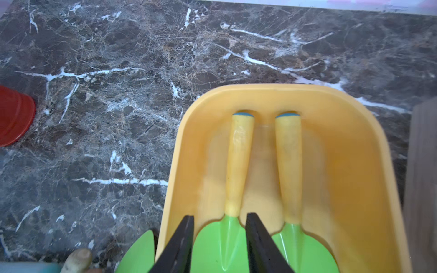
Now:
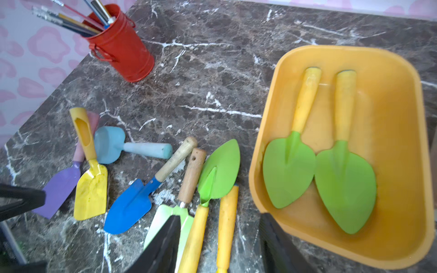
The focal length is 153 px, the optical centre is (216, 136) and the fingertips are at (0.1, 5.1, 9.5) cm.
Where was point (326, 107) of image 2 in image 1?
[269, 160]
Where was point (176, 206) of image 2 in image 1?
out of view
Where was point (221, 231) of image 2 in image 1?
out of view
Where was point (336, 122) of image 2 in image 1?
[282, 194]
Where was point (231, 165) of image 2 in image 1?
out of view
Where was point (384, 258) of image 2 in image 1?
out of view
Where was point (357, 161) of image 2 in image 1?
[315, 248]
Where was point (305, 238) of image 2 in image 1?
out of view
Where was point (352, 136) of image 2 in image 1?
[305, 206]
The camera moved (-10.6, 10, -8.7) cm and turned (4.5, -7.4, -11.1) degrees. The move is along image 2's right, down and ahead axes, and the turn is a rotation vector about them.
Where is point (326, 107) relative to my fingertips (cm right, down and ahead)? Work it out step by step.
Match in image 1: (269, 160)
Lens distortion: small
With the camera's turn undone = (269, 160) rotated by (-4.5, 7.4, 11.1) degrees = (286, 187)
Shift in y = 187 − 107 = 80 px
Pixels from centre = 187 − 136 = 51 px
Depth = (focal length × move down − pixels from centre × move ahead) ÷ shift = (153 × 10 − 51 × (-8.7)) ÷ 80 = (1530 − (-443.7)) ÷ 80 = 1973.7 ÷ 80 = 24.7 cm
Right of the camera ≈ 17.9 cm
Down from the camera ≈ -4.5 cm
From the fingertips = (right, down, depth) − fingertips = (17.9, -4.5, 24.7) − (0.1, 5.1, 9.5) = (17.8, -9.6, 15.2) cm
Between the fingers? no
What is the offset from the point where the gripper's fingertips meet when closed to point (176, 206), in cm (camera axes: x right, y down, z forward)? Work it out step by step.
Match in image 1: out of view, so can't triangulate
Depth by eye ≈ 24.6 cm
Right of the camera ≈ -6.4 cm
Down from the camera ≈ 10.5 cm
From the fingertips = (right, down, depth) − fingertips = (-6.4, 10.5, 24.6) − (0.1, 5.1, 9.5) = (-6.5, 5.4, 15.1) cm
Between the fingers? no
